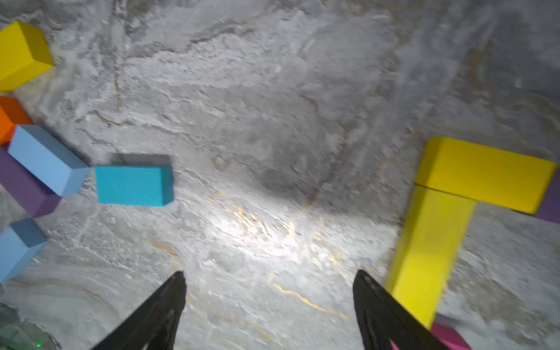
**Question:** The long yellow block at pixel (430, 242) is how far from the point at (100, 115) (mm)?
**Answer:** I get 268 mm.

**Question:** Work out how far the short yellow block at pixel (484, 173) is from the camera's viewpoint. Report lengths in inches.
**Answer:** The camera is 4.7 in from the short yellow block at pixel (484, 173).

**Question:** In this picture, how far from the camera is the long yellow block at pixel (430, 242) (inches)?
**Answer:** 5.1 in or so.

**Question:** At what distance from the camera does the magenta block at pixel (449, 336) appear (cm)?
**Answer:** 14.1 cm.

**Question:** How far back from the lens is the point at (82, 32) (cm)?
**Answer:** Somewhere near 16.0 cm.

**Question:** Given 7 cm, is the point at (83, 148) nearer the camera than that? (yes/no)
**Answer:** No

